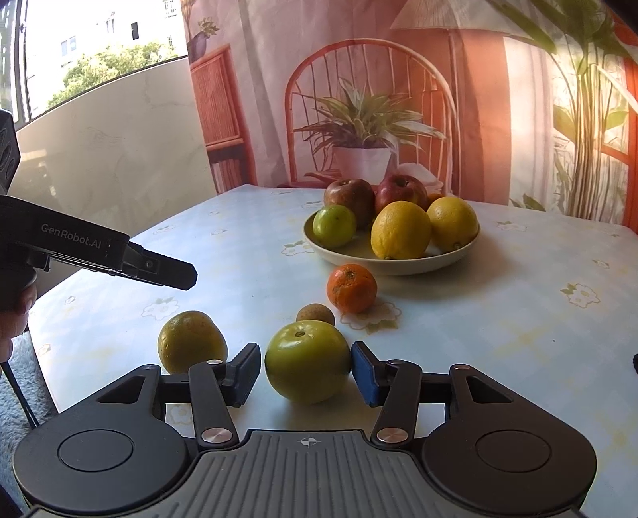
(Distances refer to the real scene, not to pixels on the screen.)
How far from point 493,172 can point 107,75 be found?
6.89m

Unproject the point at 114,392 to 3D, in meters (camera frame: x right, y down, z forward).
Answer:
(-0.055, 0.033, 0.067)

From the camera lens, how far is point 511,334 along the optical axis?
0.569 feet

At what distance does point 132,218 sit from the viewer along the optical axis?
3.271 ft

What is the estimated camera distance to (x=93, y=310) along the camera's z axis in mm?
291

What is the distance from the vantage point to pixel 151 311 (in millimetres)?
272

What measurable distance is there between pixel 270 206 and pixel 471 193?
1.338 feet

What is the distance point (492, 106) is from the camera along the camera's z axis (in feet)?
1.34

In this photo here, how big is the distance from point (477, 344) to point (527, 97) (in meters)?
0.51

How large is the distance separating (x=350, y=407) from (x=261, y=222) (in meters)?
0.34

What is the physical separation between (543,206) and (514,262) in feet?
1.17

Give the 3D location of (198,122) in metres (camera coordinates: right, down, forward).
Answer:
(-0.401, -0.579, 0.949)

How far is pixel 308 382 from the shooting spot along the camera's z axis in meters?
0.12

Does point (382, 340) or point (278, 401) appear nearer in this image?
point (278, 401)

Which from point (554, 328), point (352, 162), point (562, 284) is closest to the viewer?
point (554, 328)

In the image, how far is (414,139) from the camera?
52.8 cm

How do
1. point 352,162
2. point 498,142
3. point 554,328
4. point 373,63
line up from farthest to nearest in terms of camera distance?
point 352,162 > point 373,63 > point 498,142 > point 554,328

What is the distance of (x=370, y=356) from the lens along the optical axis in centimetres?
11.3

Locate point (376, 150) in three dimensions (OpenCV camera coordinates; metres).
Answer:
(0.150, -0.273, 0.585)

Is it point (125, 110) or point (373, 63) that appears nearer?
point (373, 63)

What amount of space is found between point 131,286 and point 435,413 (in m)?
0.35

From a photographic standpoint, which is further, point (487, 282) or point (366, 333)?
point (487, 282)

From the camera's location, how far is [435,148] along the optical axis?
516 mm
